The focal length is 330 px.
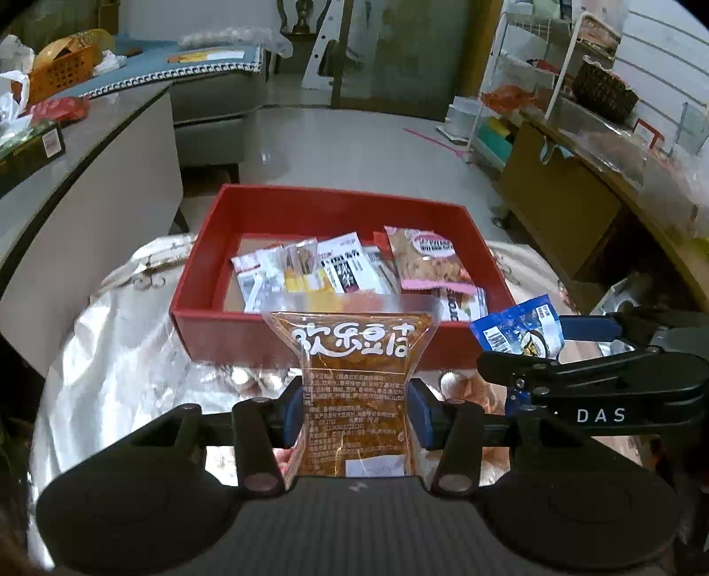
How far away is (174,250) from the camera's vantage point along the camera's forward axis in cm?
34.1

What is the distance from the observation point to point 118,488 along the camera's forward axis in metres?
0.046

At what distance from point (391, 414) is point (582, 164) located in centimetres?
75.9

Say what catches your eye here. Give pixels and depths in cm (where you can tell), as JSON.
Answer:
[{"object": "red box", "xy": [274, 336]}, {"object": "orange bean-snack packet", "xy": [354, 381], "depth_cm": 14.3}, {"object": "tablecloth", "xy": [111, 354], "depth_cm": 23.9}]

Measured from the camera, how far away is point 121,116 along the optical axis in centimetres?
34.2

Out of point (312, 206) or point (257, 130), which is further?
point (257, 130)

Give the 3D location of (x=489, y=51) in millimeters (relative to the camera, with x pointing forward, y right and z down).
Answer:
(1201, 677, -1312)

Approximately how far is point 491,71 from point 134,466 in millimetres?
1536

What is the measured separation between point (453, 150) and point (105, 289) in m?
1.520

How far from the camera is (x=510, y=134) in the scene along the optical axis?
3.344 ft

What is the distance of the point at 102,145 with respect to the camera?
0.964ft

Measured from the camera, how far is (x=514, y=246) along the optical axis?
47.3 centimetres

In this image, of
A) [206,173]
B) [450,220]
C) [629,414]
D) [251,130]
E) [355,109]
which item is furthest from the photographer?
[355,109]

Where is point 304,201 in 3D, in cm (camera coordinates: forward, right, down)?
(35.5, -5.9, -12.0)

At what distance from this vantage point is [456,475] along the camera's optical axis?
0.061m

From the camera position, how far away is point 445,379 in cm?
29.4

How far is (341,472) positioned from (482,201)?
3.846ft

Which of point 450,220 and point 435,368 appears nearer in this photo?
point 435,368
